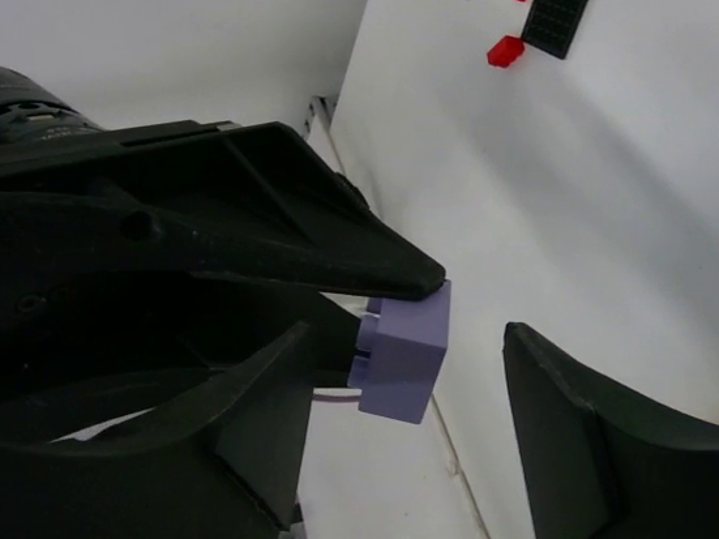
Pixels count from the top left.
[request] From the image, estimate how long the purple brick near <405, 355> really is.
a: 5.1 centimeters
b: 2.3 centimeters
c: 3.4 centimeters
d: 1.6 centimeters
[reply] c: 3.4 centimeters
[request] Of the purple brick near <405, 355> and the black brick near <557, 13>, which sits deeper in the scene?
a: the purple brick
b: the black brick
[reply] b: the black brick
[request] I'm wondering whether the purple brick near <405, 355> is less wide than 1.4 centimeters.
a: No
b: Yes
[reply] a: No
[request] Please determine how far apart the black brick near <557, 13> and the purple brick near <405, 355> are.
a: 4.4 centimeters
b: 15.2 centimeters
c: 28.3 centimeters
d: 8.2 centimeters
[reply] c: 28.3 centimeters
